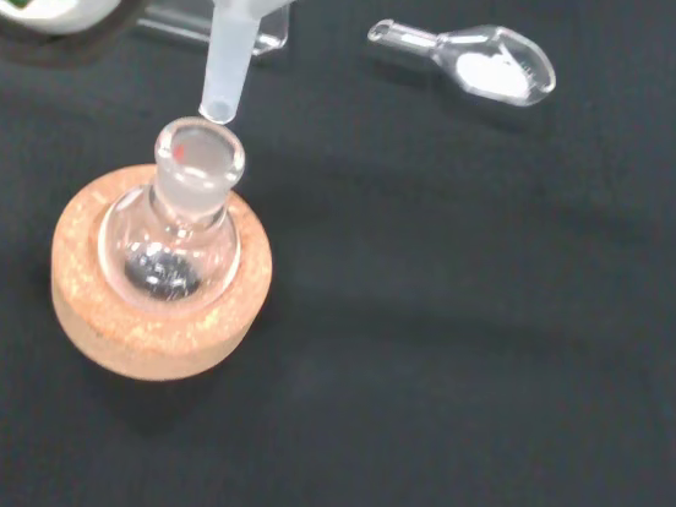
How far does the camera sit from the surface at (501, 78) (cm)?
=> Roughly 41.6 centimetres
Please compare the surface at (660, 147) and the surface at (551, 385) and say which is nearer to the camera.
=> The surface at (551, 385)
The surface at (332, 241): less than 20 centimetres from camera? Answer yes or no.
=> No
